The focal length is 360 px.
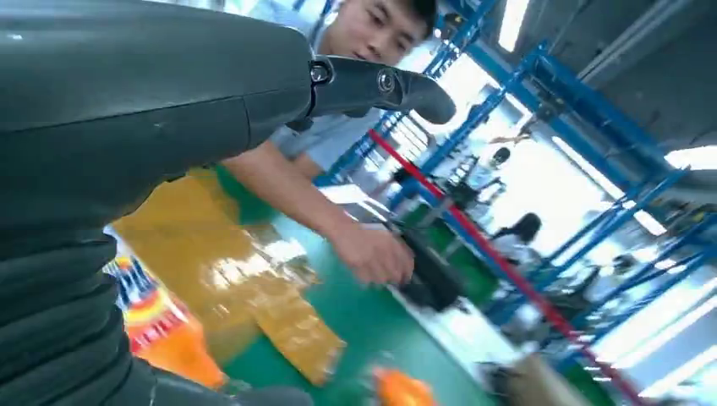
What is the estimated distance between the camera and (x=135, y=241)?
16.91 inches

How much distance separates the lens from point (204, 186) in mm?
631

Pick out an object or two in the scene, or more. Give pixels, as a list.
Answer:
- sheet [246, 271]

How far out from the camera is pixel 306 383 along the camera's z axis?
1.462 feet

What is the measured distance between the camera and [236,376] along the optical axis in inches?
15.09
